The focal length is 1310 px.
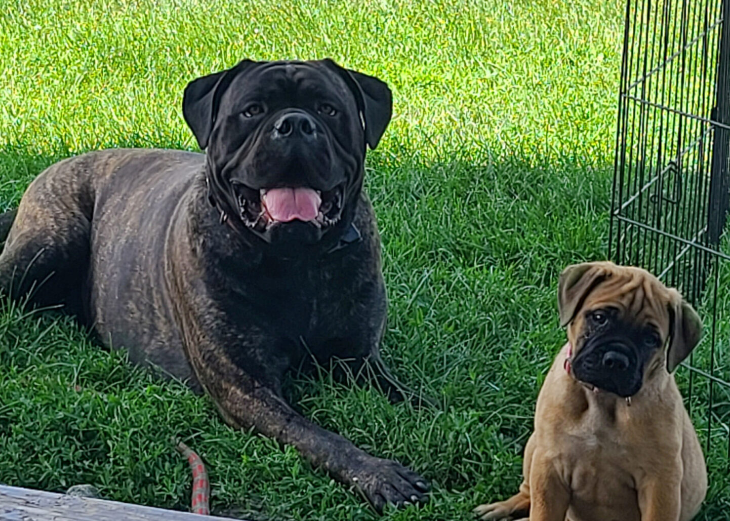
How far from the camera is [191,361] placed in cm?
413

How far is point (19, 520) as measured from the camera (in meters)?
2.37

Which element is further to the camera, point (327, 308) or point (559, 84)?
point (559, 84)

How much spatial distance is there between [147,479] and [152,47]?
444 centimetres

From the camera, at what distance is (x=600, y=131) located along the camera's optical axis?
629 cm

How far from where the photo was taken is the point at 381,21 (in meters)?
8.04

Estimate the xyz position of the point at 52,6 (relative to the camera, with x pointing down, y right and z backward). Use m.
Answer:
(-1.66, -2.03, -8.50)

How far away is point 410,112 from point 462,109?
27 centimetres

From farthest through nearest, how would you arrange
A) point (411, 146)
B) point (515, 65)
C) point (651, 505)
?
point (515, 65), point (411, 146), point (651, 505)

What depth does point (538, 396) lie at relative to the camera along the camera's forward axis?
3482mm

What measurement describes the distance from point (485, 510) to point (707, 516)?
60 cm

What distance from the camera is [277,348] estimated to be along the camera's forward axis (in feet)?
13.1

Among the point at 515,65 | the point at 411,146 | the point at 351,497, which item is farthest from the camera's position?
the point at 515,65

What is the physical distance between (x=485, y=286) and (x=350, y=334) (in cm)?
87

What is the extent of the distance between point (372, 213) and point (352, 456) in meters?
0.90

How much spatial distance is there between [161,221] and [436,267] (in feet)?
3.69

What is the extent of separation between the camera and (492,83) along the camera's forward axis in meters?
7.06

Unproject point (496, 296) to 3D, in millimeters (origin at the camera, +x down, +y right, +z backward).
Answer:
(130, 477, -4722)

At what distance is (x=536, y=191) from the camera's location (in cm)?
563

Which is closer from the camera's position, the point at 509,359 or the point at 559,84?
the point at 509,359

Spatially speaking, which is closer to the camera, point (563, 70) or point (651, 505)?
point (651, 505)

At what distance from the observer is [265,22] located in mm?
8099

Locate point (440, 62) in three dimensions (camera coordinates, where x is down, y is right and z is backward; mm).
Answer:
(-1124, 427, -7407)
